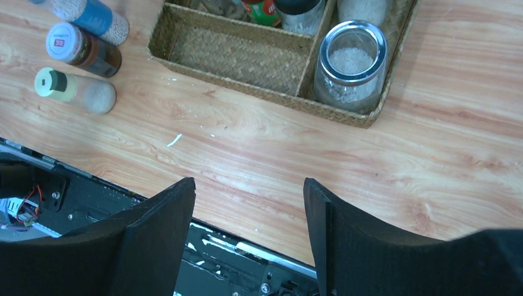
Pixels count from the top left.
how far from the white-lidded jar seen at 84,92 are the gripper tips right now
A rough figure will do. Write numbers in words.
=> seventeen inches
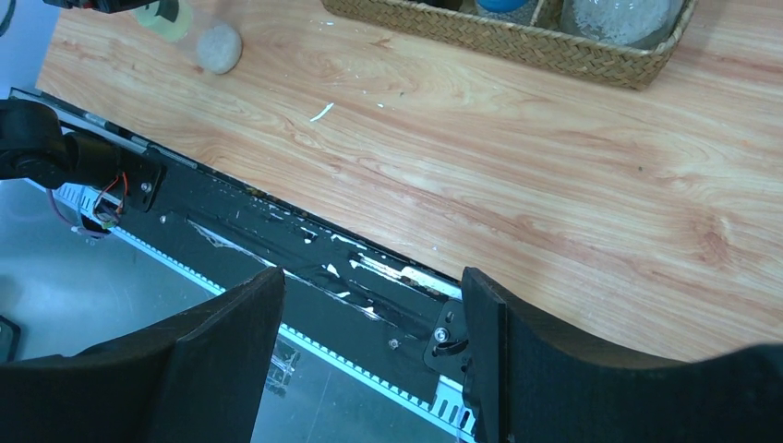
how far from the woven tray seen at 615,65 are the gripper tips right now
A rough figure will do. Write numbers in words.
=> eleven inches
